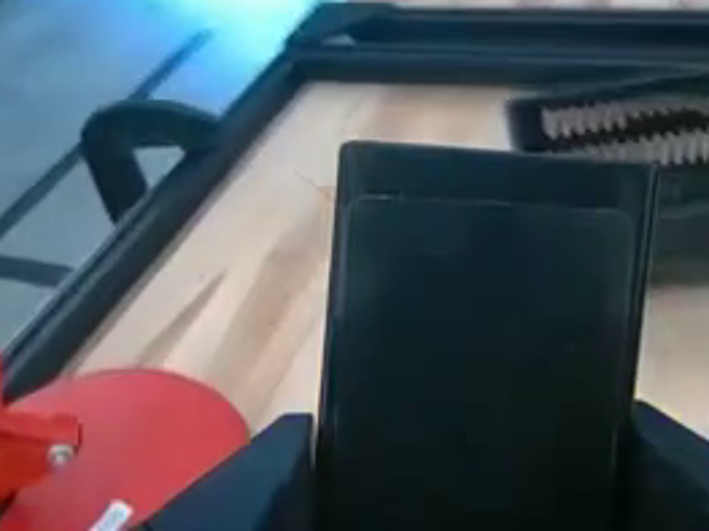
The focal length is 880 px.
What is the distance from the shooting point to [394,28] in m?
0.617

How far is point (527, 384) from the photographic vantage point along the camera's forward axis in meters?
0.092

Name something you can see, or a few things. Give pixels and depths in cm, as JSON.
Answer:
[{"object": "flat black rectangular block", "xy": [489, 419], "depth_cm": 9.2}]

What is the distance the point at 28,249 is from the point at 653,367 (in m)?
1.957

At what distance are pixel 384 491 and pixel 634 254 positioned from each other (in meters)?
0.037

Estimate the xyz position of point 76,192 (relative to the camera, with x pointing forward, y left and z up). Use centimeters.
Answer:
(224.9, 70.2, 18.3)

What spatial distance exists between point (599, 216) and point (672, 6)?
1.797 feet

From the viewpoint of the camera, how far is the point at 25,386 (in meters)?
0.416

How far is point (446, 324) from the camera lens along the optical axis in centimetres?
9.3

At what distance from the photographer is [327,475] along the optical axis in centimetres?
9.5

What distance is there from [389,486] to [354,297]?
0.068ft

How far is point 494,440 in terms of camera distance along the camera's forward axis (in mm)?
92

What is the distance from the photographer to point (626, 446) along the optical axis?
9.3 cm

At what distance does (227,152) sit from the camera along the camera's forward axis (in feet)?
1.779

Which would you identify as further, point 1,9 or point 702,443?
point 1,9

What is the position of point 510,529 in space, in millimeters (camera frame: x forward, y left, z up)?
(93, -17, -28)

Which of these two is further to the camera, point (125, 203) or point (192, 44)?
point (192, 44)

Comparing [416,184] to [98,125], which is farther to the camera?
[98,125]
